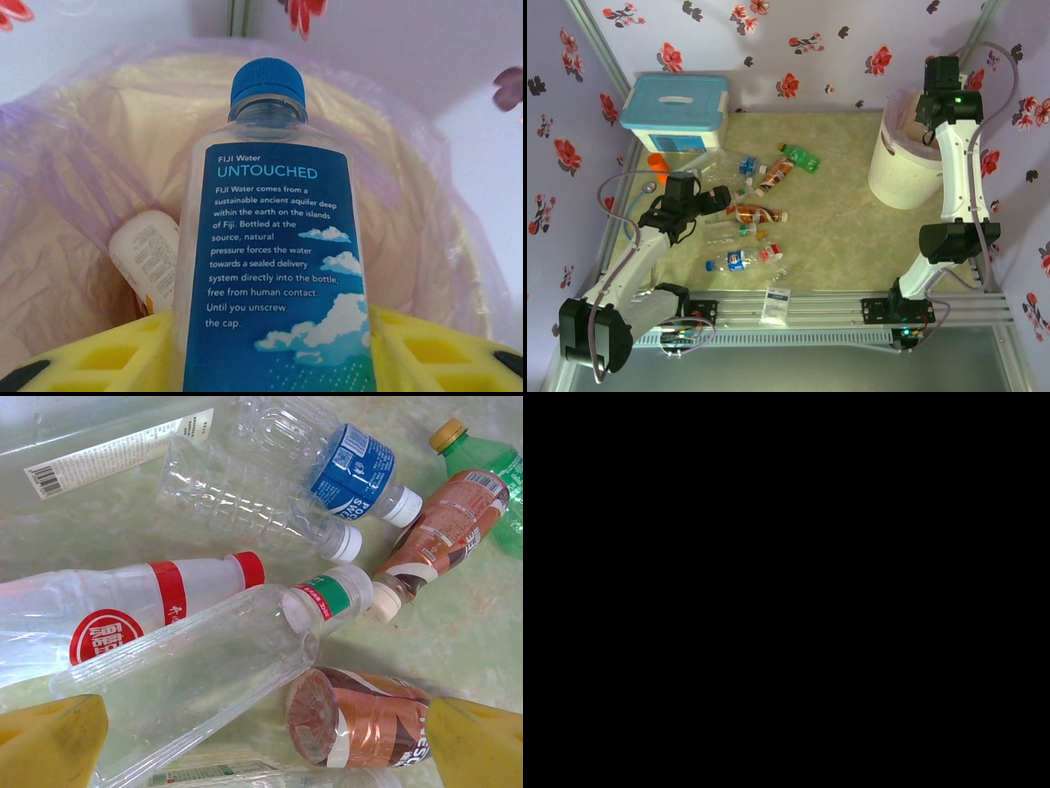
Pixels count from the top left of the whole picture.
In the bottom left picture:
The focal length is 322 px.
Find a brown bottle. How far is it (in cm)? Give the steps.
Position in the image: (359, 718)
Edge pixels: (358, 675), (358, 767)
Apparent size = 767 - 675 = 92 px
Physical size ≈ 5.2 cm
Distance = focal length · physical size / apparent size = 322 · 5.2 / 92 = 18.2 cm
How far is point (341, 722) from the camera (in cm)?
17.3
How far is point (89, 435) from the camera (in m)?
0.186
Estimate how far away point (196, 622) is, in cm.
16.5
